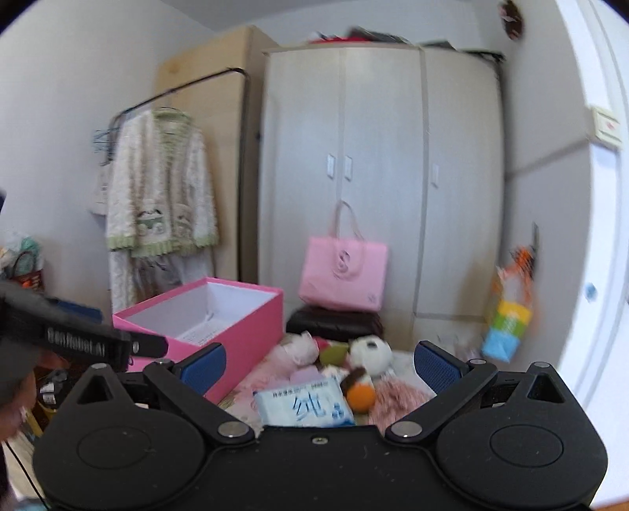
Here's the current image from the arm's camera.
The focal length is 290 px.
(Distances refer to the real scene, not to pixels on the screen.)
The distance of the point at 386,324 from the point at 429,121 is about 89.2 cm.
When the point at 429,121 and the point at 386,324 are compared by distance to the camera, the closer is the point at 429,121.
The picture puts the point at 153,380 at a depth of 7.3 cm.
